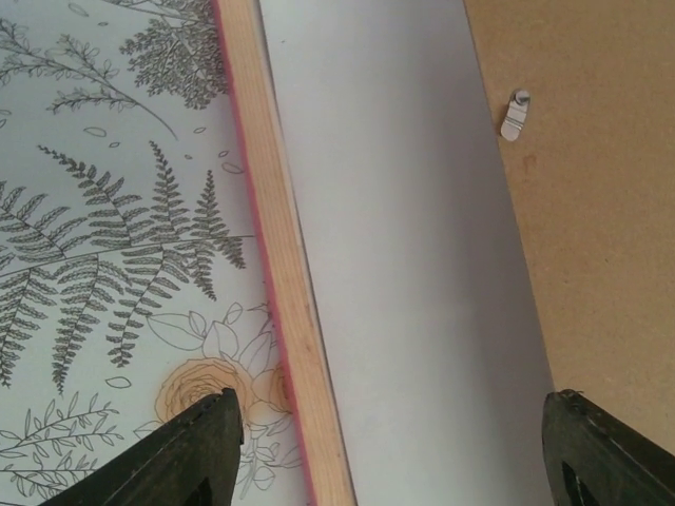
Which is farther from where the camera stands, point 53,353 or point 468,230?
point 468,230

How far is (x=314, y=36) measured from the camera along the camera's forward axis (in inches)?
9.96

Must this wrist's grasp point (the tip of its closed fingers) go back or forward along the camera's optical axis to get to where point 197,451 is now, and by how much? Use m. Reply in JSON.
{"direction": "back", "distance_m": 0.017}

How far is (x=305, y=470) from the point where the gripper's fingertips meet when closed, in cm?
12.5

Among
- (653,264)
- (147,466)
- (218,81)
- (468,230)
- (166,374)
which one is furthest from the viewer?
(468,230)

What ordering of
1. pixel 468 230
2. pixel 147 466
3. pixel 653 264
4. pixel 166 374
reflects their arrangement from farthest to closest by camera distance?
pixel 468 230
pixel 166 374
pixel 653 264
pixel 147 466

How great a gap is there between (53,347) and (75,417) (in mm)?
29

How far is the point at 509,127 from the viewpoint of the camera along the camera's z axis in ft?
0.603

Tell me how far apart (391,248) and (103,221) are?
13.5 cm

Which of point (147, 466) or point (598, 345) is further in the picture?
point (598, 345)

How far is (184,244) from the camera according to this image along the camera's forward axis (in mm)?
214

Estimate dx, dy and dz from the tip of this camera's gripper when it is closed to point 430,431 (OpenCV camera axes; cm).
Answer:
(3.7, 5.7, 13.4)

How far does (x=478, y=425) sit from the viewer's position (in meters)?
0.237

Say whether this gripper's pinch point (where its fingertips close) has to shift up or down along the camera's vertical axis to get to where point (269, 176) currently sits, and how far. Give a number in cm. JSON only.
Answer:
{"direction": "up", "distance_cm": 6.9}

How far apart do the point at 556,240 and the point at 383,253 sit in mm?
89

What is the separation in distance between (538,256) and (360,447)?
0.400 feet

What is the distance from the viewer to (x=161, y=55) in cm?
22.7

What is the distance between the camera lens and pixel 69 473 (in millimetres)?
186

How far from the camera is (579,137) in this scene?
0.180 meters

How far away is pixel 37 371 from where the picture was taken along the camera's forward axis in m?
0.189

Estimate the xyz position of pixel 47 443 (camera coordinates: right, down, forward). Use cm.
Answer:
(-11.1, 7.3, 18.6)

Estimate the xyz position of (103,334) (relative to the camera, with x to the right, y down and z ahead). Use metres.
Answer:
(-0.096, 0.034, 0.198)

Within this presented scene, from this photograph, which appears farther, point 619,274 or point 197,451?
point 619,274

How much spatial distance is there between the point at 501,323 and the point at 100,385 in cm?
19.8

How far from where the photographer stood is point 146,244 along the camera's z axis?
0.687 feet

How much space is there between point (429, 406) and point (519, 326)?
72mm

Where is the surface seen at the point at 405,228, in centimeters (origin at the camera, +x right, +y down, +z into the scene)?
(3.8, -1.3, 24.7)
